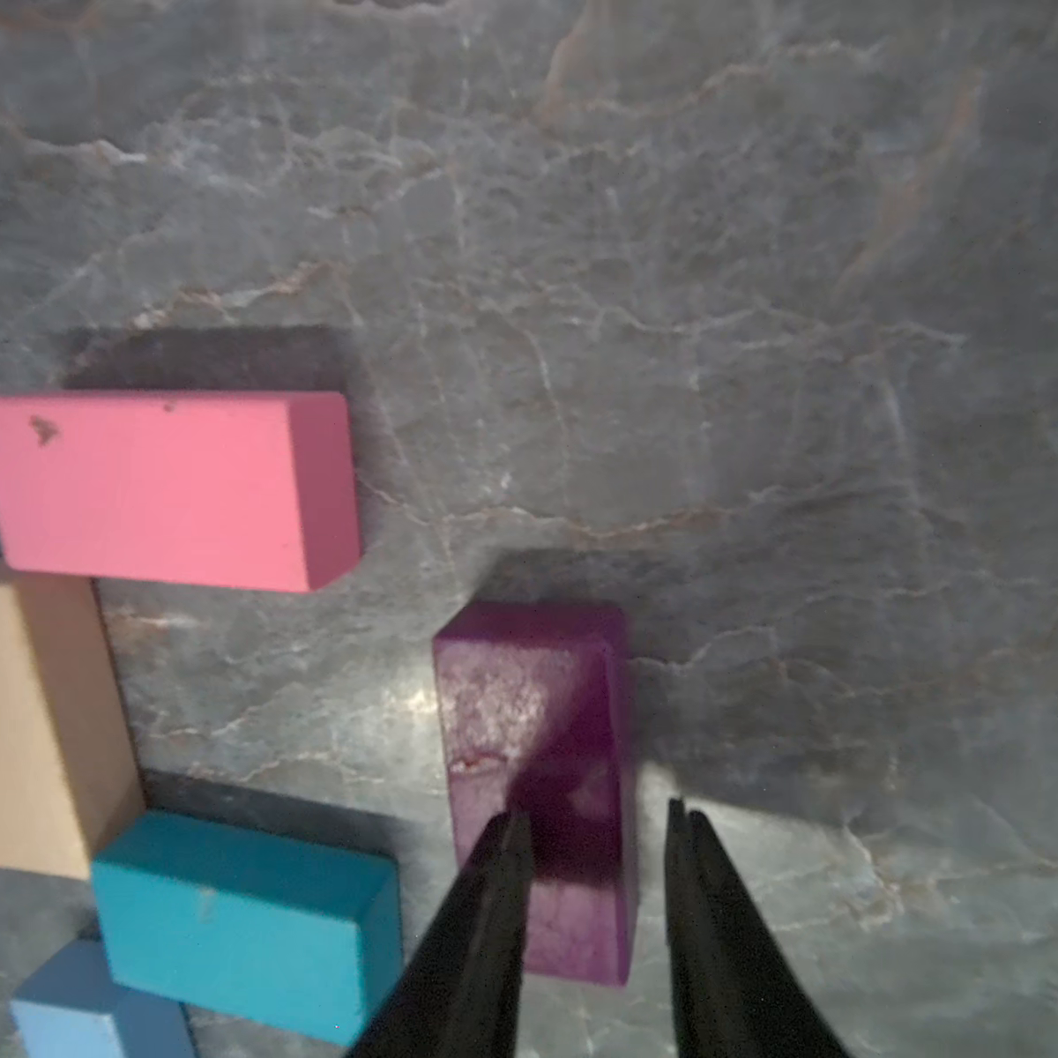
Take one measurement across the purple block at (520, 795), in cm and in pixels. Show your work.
Actual span ≈ 3.0 cm
Opposite edges: (449, 799), (632, 789)
Span in pixels = √((632 - 449)² + (799 - 789)²) = 183 px
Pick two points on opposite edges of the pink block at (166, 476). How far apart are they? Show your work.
Actual span ≈ 2.9 cm
Opposite edges: (166, 581), (167, 392)
Span in pixels = √((167 - 166)² + (581 - 392)²) = 189 px
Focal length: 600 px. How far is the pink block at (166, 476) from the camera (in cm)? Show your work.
Distance = focal length · actual span / span in pixels = 600 · 2.9 / 189 = 9.2 cm
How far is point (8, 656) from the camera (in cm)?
11.0
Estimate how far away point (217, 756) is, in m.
0.124
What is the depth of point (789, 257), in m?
0.084
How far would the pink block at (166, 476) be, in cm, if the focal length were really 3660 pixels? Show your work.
Distance = focal length · actual span / span in pixels = 3660 · 2.9 / 189 = 56.2 cm
